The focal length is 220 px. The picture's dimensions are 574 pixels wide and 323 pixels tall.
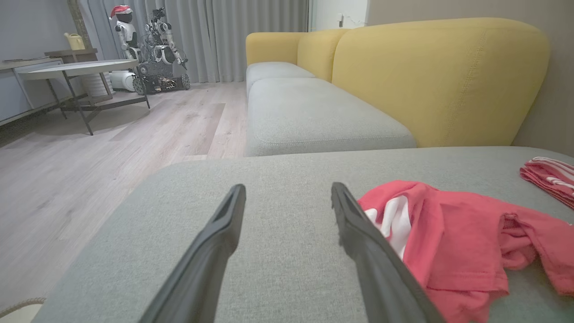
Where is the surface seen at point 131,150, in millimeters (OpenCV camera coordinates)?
(-1011, -137, 1390)

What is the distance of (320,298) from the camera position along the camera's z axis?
8.89 inches

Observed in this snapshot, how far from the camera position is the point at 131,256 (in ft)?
0.904

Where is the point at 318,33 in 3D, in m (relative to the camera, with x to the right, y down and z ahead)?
(0.275, -1.239, 1.953)

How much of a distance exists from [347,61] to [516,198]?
1232mm

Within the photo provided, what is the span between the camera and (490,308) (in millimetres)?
214

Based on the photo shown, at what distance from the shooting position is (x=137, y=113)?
2.050m

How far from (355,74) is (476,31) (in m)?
0.687

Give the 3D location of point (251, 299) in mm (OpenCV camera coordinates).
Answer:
(-37, 133, 225)

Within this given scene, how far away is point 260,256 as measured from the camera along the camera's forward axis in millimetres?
267

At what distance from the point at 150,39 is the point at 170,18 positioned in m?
0.531

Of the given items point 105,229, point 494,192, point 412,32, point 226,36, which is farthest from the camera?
point 226,36

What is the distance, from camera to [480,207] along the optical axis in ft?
0.791

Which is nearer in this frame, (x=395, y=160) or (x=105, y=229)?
(x=105, y=229)

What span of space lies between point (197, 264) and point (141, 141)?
1.758 m

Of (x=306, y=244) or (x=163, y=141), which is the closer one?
(x=306, y=244)

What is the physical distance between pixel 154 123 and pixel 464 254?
2.135 metres

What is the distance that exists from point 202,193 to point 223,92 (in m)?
2.823

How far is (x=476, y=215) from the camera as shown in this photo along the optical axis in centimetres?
23.8

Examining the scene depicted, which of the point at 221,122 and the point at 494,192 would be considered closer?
the point at 494,192

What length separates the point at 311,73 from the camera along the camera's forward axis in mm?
2048

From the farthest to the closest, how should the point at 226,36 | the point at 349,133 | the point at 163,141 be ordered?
the point at 226,36, the point at 163,141, the point at 349,133

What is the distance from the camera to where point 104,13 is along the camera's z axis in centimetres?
288.8
